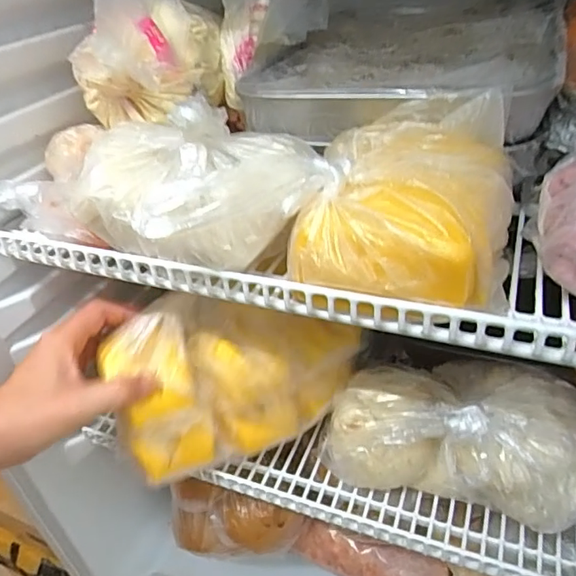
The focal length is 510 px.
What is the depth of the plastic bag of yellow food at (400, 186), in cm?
25.7
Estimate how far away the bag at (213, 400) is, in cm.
39.2
